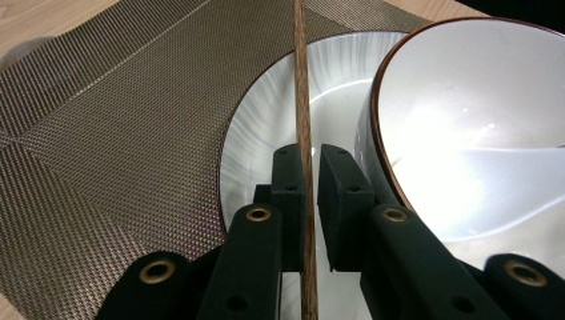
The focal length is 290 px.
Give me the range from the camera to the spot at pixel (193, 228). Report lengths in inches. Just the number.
5.7
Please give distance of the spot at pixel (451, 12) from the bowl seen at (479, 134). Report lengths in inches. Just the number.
6.2
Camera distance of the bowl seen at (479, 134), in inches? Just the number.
5.2
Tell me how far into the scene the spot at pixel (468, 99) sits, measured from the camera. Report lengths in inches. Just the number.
5.1
